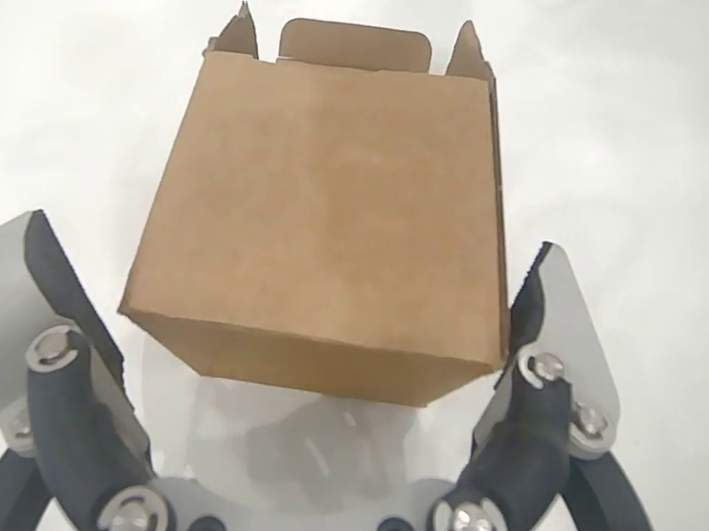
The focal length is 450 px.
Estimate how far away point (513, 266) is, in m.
0.186
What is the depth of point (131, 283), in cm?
10.0
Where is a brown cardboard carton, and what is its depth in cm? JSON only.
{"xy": [323, 236], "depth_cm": 10.2}
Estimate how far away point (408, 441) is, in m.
0.152
